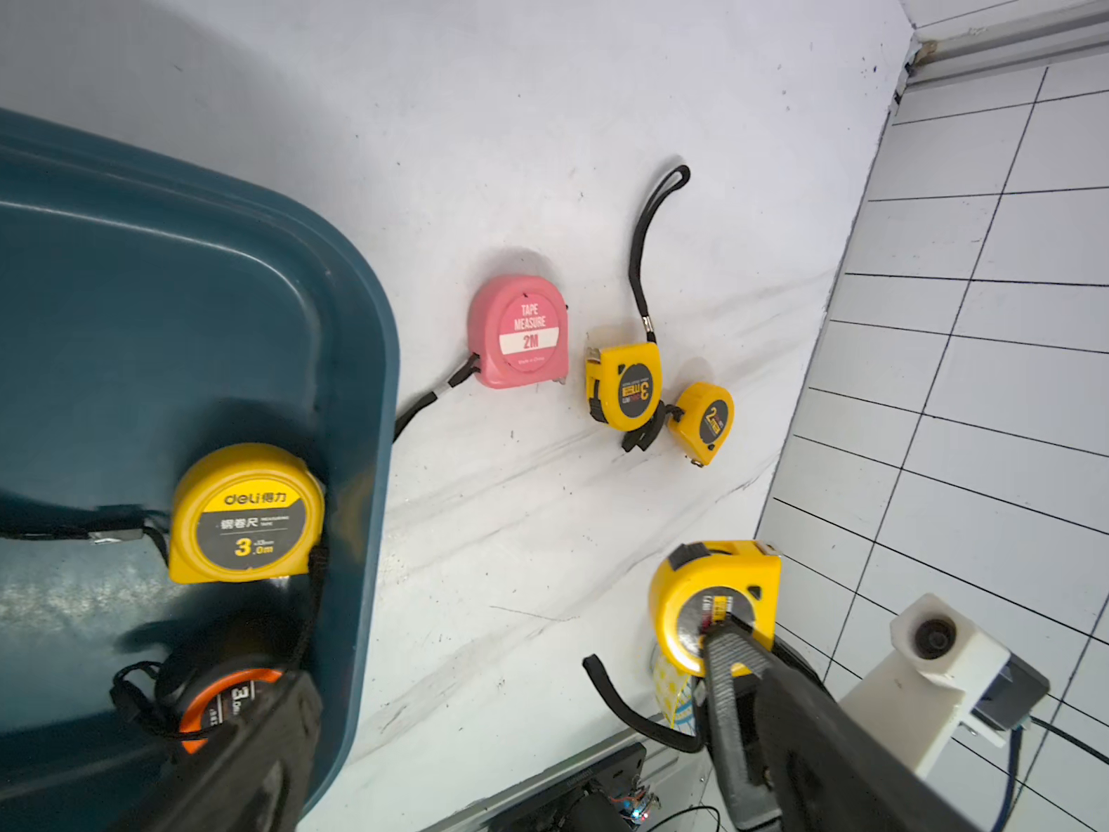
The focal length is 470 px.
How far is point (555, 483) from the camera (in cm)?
34.0
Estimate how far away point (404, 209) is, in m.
0.225
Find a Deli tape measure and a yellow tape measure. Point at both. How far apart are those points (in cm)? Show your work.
Deli tape measure: pixel (713, 581), depth ≈ 21.0 cm
Yellow tape measure: pixel (249, 504), depth ≈ 19.1 cm
Gap across the image ≈ 19.8 cm
Depth gap = 21.0 - 19.1 = 1.9 cm
Distance = √(gap across the image² + depth gap²) = √(19.8² + 1.9²) = 19.9 cm
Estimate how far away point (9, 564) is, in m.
0.174
